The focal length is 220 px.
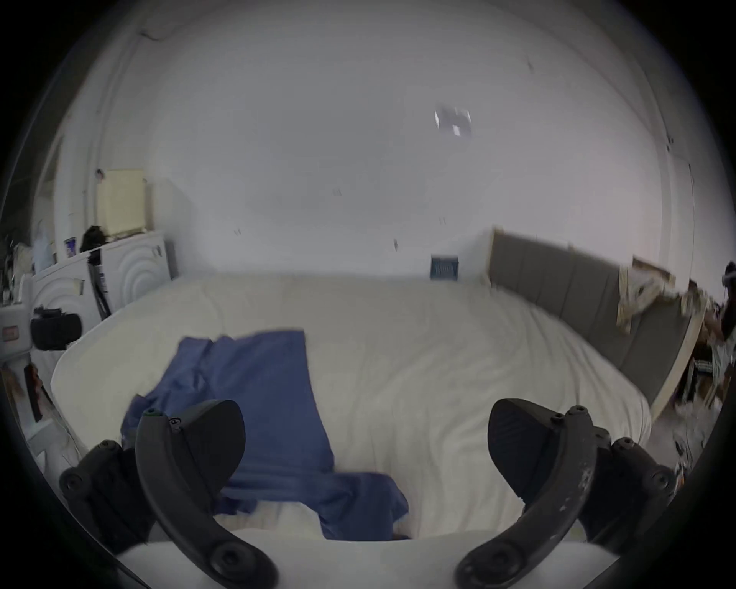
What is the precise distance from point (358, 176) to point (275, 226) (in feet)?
1.81

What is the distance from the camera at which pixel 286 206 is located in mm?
1123

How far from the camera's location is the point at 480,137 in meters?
0.98

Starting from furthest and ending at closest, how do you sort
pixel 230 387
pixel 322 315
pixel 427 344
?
pixel 322 315
pixel 427 344
pixel 230 387

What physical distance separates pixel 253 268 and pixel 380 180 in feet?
3.02

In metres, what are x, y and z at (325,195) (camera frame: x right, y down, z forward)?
(-0.238, -0.553, 1.110)

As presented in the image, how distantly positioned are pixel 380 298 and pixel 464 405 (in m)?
0.57

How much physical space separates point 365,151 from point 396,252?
1.989 ft

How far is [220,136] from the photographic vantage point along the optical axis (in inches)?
36.36

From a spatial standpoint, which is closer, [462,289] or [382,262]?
[462,289]

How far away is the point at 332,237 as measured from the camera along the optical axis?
1193 millimetres

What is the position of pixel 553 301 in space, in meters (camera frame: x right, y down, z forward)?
(0.702, 0.022, 0.629)

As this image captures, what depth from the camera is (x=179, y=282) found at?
971 mm

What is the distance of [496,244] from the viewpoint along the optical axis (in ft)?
3.54

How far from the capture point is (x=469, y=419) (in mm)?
341

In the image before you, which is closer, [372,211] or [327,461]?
[327,461]

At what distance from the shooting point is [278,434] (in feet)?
0.99

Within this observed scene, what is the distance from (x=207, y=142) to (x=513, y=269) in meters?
1.97

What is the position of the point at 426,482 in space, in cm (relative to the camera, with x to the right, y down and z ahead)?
(8.6, 27.6, 23.5)

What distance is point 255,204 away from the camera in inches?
43.63

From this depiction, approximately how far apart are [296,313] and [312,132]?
1.01 meters

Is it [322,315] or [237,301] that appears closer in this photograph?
[322,315]

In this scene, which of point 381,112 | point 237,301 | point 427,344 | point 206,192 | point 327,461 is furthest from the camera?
point 206,192
